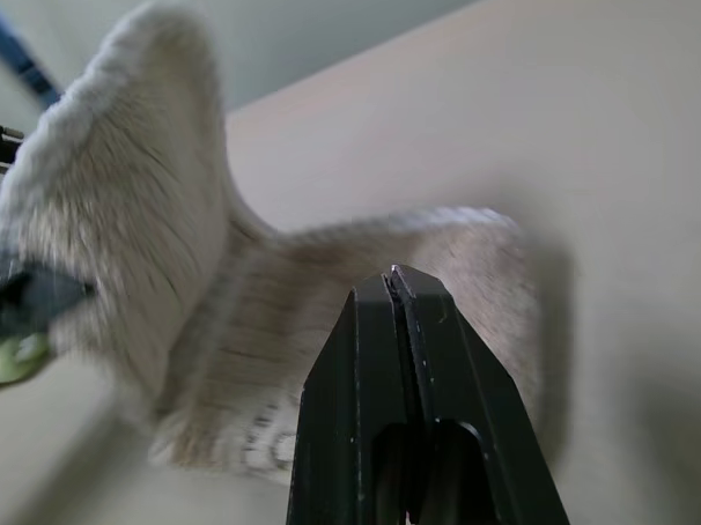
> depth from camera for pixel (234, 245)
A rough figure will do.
About 0.21 m from the camera.
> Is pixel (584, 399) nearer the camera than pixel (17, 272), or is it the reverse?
It's pixel (17, 272).
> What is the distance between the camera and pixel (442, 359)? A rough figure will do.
Looks like 0.07 m.
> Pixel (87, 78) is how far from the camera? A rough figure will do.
Around 0.12 m.
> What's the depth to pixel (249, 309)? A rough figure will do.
0.20 m or so.
